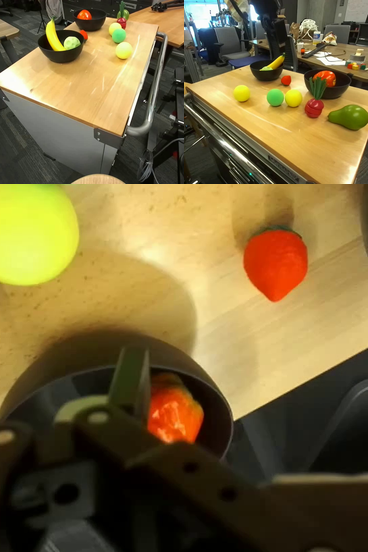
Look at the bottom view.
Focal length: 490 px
Q: For a two-finger grasp, how wide is the red strawberry @ (275, 265) (millimeters)? Reply in plain English.
A: Roughly 44 millimetres.
Q: Tell me how far into the scene the red strawberry @ (275, 265) sits, measured from the camera. I need it in millimeters. Reply in plain English.
A: 316 millimetres or so.
